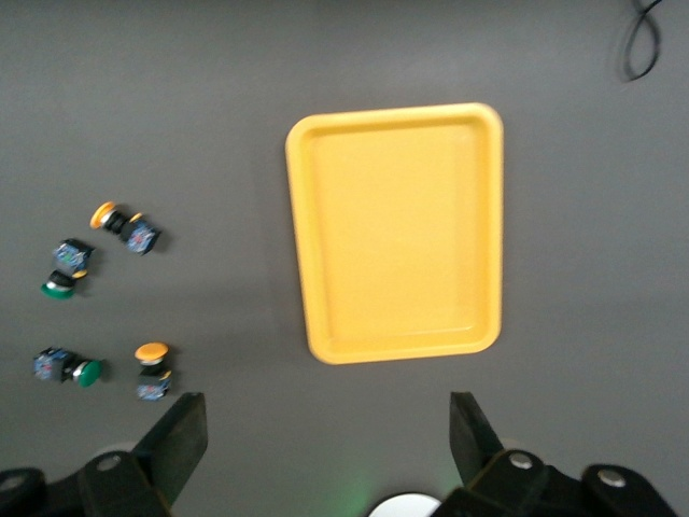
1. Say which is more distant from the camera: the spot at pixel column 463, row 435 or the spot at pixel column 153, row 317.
The spot at pixel column 153, row 317.
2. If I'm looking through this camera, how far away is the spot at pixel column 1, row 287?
Approx. 23.2 inches.
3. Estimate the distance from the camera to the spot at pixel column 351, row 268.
Approx. 22.8 inches.
